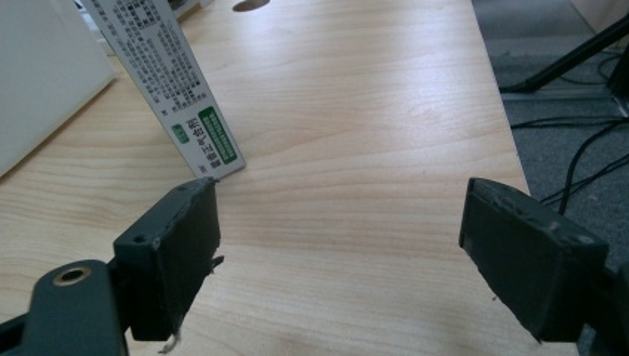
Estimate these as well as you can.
Out of the surface at <180, 67> and the surface at <218, 103>, closest to the camera is the surface at <180, 67>.
The range from the camera to the small box seen at <168, 82> is 14.2 centimetres.
The camera's distance to the surface at <94, 42> comes out to 28.2 centimetres.
In this image, the depth of the surface at <508, 88> is roughly 120.6 centimetres.
Relative to the camera, the surface at <64, 60> sits at a depth of 25.8 centimetres.
